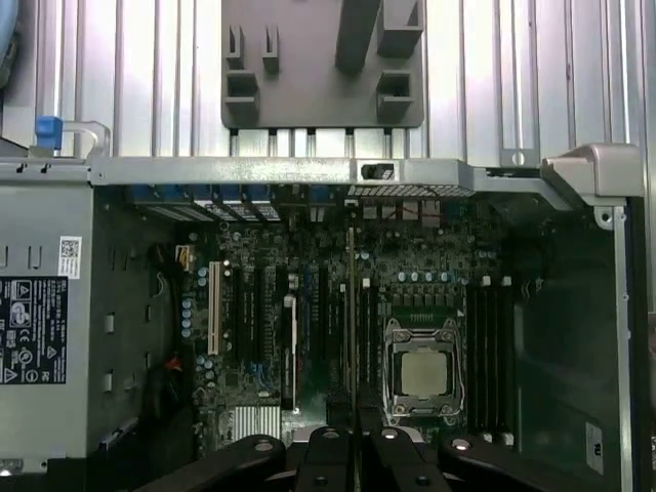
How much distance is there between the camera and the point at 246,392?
385mm

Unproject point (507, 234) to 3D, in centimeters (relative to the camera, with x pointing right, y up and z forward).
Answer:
(17.9, 1.7, 40.2)

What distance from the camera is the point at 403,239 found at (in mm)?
397

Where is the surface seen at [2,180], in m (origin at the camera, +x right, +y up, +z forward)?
(-0.195, 0.042, 0.240)

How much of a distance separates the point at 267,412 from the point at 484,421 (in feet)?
0.682

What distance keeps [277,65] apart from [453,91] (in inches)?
7.34

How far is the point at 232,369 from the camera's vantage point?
0.385m

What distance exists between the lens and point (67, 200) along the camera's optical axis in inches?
9.58

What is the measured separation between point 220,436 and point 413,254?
0.253 metres

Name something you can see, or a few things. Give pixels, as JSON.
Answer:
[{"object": "stick", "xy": [353, 309]}]

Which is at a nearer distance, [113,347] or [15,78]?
[113,347]

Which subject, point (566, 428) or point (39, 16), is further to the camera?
point (39, 16)

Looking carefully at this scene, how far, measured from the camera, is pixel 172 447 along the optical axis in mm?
311

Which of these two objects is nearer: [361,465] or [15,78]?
[361,465]

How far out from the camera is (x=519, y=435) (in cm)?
38.4

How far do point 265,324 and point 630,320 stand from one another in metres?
0.284

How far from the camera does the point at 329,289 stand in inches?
15.42

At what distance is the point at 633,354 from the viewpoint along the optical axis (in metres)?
0.247
